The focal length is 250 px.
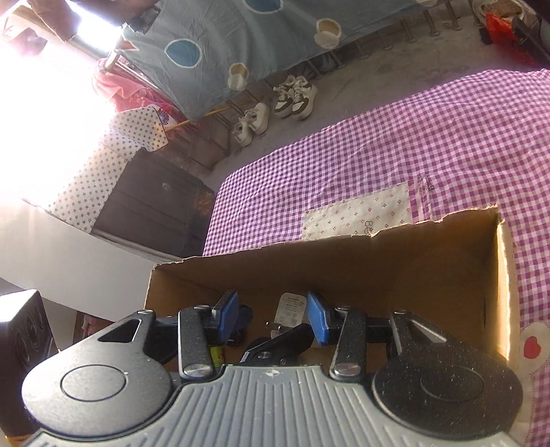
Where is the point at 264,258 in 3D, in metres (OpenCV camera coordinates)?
(-0.006, 0.018, 0.170)

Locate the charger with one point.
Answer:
[291,309]

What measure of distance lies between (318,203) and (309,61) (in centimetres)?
120.2

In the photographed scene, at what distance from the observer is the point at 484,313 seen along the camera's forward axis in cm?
13.2

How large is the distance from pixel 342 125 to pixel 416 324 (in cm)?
30.1

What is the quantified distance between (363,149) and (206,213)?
111.2 centimetres

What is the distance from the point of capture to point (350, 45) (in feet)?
3.286

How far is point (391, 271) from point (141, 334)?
0.136 metres

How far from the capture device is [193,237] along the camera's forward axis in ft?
3.960

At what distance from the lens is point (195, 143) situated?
1588 millimetres

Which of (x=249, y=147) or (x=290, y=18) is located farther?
(x=249, y=147)

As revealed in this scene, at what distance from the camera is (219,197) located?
44.2 cm

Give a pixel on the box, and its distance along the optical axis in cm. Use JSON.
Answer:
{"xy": [378, 264], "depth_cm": 13.9}

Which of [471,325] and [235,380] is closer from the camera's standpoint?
[235,380]

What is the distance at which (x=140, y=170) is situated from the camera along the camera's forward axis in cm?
100.7

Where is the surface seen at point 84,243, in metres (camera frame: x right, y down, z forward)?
(-0.678, 0.042, 0.739)

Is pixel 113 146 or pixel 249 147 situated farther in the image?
pixel 249 147

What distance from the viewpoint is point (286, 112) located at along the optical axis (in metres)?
1.214

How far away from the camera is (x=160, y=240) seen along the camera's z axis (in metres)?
1.070
